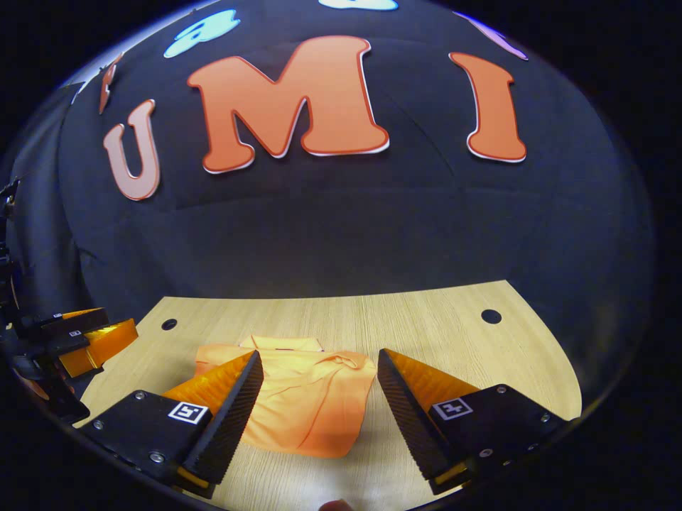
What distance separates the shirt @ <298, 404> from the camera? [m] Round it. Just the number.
0.26
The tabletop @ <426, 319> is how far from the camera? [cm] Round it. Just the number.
42
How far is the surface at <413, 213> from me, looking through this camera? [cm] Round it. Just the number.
41
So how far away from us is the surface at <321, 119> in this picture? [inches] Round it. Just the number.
13
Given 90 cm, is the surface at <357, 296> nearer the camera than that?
Yes.
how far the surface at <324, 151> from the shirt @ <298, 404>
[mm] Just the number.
455
